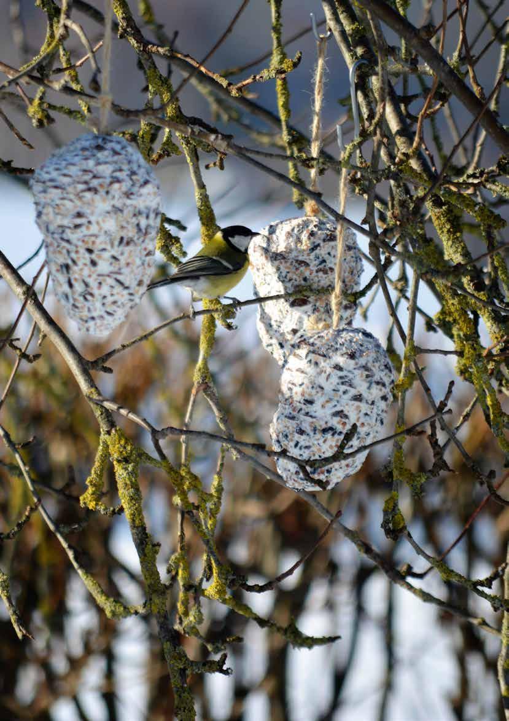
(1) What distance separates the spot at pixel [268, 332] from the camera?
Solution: 1.30m
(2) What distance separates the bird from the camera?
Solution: 1.36m
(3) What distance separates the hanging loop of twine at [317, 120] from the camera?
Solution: 1.19m
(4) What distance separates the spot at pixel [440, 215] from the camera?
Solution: 1.22m
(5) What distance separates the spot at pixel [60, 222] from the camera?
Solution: 0.96m
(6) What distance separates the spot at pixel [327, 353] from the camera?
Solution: 1.13m
